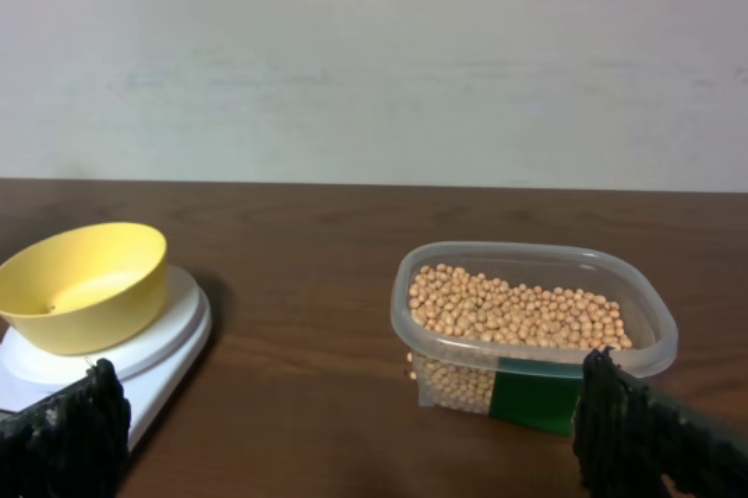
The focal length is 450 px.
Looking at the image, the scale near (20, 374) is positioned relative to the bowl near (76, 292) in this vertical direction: down.
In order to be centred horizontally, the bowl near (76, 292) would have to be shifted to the right.
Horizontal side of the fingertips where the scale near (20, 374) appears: left
